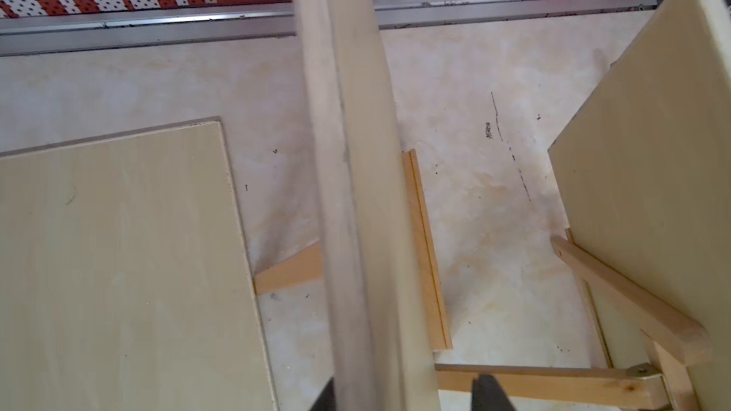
fingertips—the board located at x=679, y=193 distance (centimeters)? 16.4 cm.
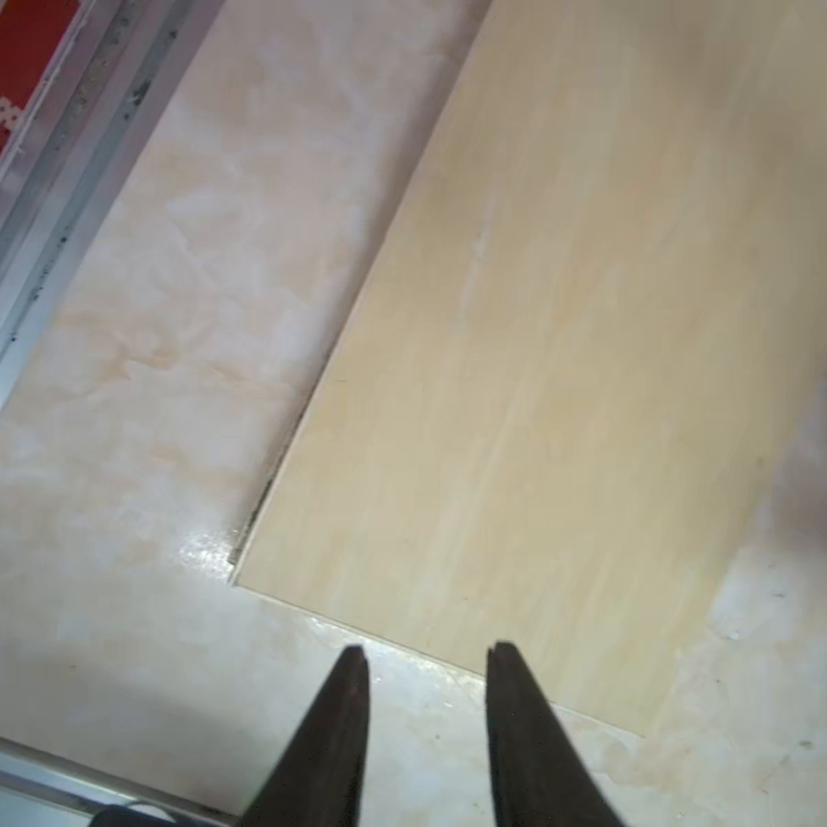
fingertips—the pale wooden board located at x=664, y=174 distance (centimeters)? 30.0 cm.
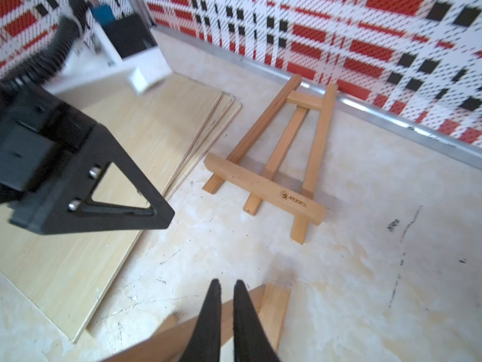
fingertips—the pale wooden board located at x=62, y=269 distance (centimeters)? 34.6 cm.
